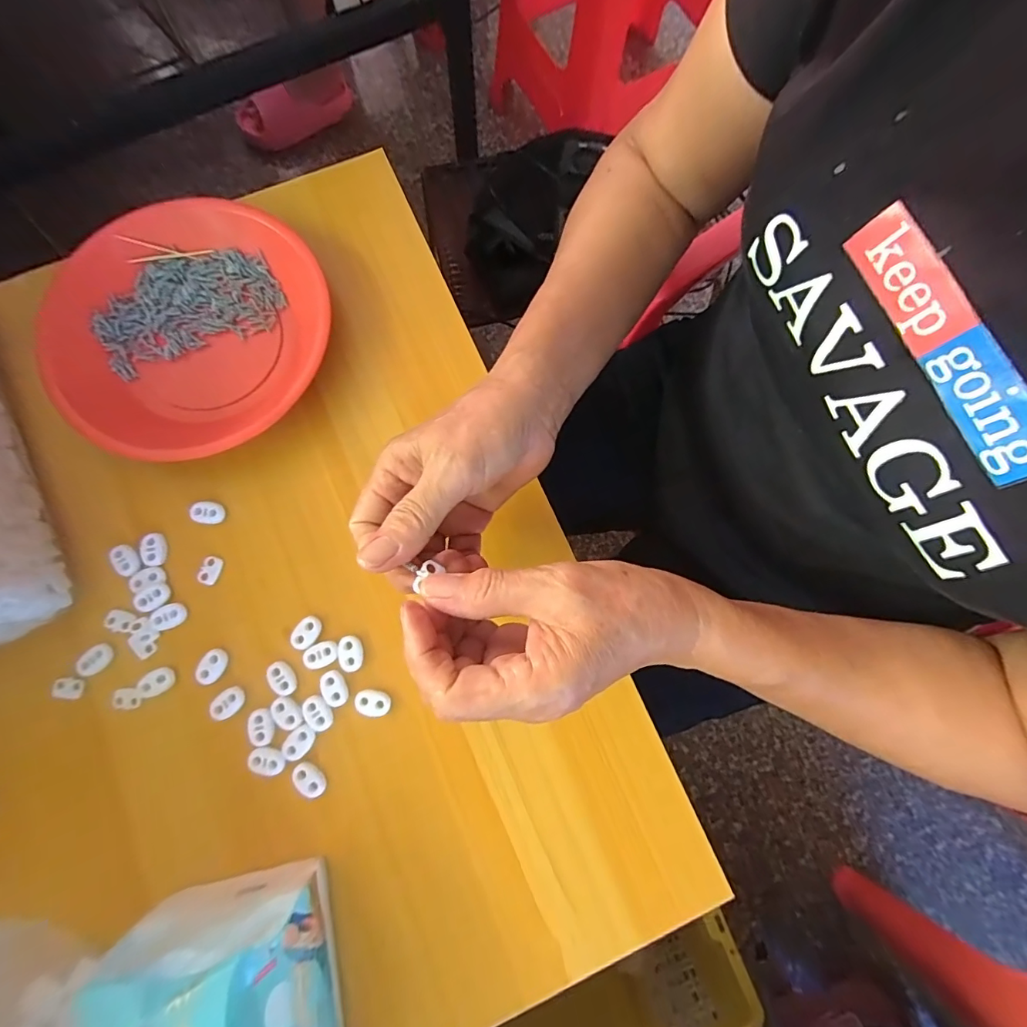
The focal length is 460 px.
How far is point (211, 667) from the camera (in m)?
0.300
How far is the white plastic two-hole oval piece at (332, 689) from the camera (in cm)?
30.0
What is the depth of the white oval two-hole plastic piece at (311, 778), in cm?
29.0
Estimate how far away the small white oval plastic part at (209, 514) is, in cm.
32.1
